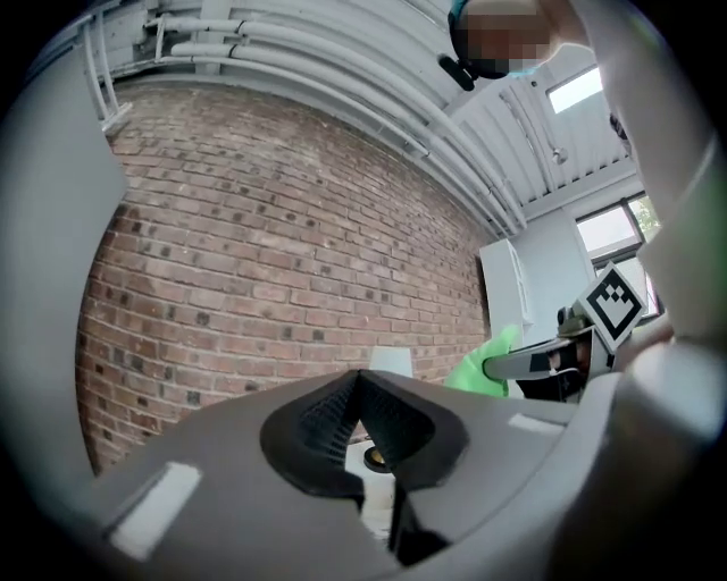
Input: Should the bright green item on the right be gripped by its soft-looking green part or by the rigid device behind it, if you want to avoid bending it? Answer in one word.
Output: Device
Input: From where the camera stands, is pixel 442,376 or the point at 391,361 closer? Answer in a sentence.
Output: Comparing pixel 442,376 and the point at 391,361, the smaller distance from the camera belongs to the point at 391,361.
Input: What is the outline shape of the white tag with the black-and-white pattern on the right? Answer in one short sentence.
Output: The tag is a square, tilted so that it looks like a diamond.
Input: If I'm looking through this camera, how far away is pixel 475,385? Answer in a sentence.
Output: From the viewpoint of this photo, pixel 475,385 is 17.2 centimeters away.
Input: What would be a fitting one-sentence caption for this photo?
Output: A gripper's fisheye camera looks past its black fingers toward a brick wall and white ceiling pipes.
